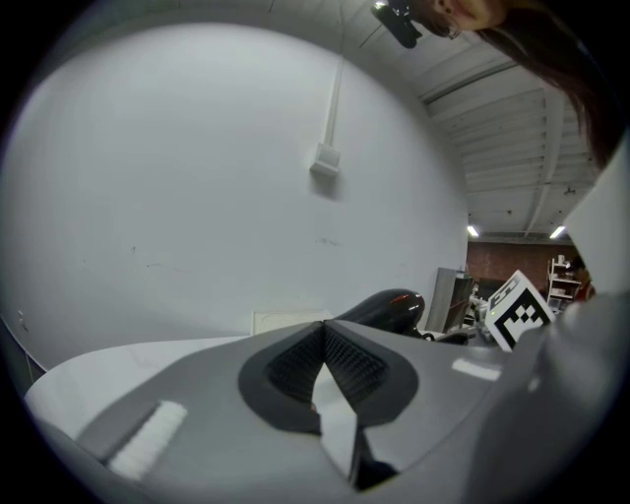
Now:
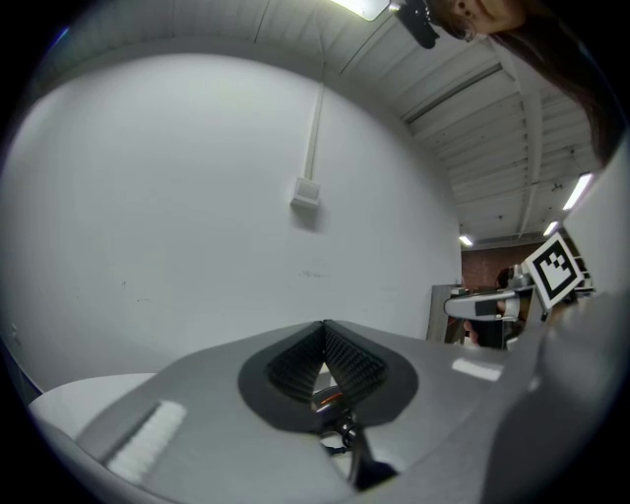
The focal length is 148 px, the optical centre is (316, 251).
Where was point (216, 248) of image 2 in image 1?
[233, 210]
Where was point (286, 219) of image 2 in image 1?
[305, 184]
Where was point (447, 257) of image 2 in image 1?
[455, 241]
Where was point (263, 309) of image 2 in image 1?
[279, 274]
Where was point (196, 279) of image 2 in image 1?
[212, 241]
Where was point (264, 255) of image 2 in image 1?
[282, 219]
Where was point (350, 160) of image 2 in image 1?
[369, 133]
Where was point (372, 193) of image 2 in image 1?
[389, 168]
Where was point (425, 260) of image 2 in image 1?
[434, 241]
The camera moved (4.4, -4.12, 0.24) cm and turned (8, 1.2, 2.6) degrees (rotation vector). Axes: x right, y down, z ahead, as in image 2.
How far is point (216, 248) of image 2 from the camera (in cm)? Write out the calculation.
Match in image 1: (233, 210)
Lens distortion: too large to triangulate
Depth ≈ 36.0 cm
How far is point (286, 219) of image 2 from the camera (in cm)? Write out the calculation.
Match in image 1: (305, 184)
Lens distortion: small
Corrected for the turn = (305, 184) rotated by (-8, -1.2, -2.6) degrees = (300, 208)
Shift in x = 300 − 286 = 14 px
Pixels from centre = 300 − 316 = -16 px
Depth = (focal length × move right − pixels from centre × move ahead) / shift = (148 × 4.4 − (-16) × 0.24) / 14 = (651.2 − (-3.84)) / 14 = 655.04 / 14 = 46.8 cm
